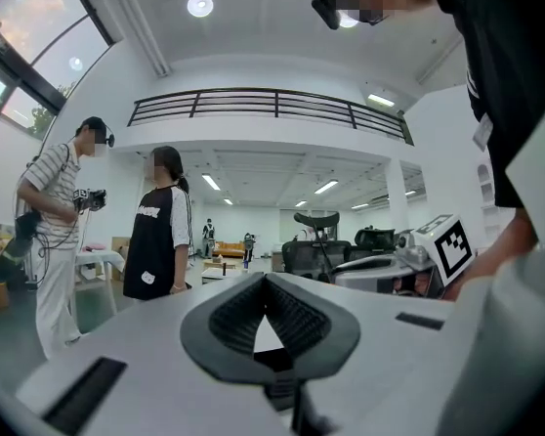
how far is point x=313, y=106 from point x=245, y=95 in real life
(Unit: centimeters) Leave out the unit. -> 132
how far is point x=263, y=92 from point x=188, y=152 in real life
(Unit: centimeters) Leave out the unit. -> 194
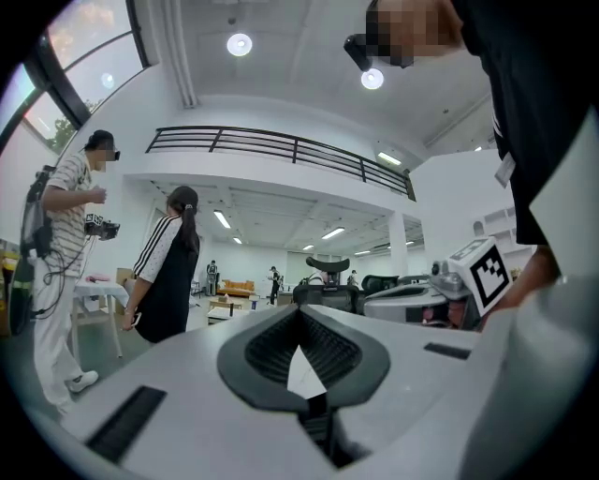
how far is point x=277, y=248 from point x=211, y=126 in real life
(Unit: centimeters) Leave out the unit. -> 519
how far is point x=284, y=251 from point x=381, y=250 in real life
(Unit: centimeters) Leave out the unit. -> 429
